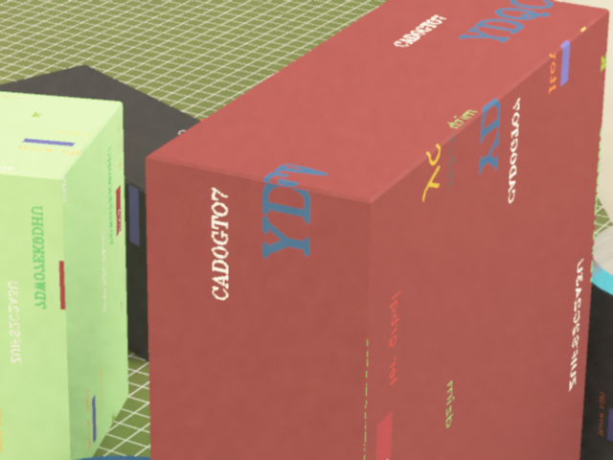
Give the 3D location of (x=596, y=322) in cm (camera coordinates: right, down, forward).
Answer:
(9.5, 3.0, 76.1)

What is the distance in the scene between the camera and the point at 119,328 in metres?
0.885

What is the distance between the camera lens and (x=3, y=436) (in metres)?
0.836

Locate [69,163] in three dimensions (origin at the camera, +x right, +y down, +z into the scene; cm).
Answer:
(-8.2, -2.3, 80.2)

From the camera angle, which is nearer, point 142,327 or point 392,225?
point 392,225

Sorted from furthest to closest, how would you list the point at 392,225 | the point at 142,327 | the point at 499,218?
the point at 142,327
the point at 499,218
the point at 392,225

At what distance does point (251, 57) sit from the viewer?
4.187 feet

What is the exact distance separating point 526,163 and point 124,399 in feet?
1.053

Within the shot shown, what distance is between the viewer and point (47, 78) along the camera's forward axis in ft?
3.355

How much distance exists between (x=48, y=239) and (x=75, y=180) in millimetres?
23

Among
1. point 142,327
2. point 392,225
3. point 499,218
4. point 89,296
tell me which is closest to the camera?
point 392,225

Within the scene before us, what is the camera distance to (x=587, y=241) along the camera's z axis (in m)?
0.684

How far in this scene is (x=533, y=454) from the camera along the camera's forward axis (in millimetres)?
676

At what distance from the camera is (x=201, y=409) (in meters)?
0.573

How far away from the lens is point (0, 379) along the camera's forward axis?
0.827 m

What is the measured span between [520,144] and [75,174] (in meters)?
0.236

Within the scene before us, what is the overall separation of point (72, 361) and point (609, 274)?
0.197m

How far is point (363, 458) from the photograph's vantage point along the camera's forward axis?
1.825 ft

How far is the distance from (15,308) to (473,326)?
0.252 m

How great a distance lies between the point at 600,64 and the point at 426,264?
12.1 centimetres

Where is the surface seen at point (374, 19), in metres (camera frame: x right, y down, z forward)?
(0.019, -0.059, 0.649)

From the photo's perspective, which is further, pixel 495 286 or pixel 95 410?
pixel 95 410
